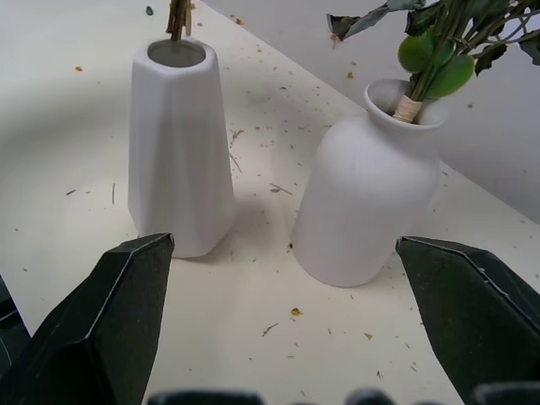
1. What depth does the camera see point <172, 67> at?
18.5 centimetres
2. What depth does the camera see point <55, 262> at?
26.2 centimetres
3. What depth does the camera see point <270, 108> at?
43.6 centimetres
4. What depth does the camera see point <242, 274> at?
28.1 centimetres
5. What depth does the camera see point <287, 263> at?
29.5 centimetres
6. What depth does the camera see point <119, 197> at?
31.0 centimetres
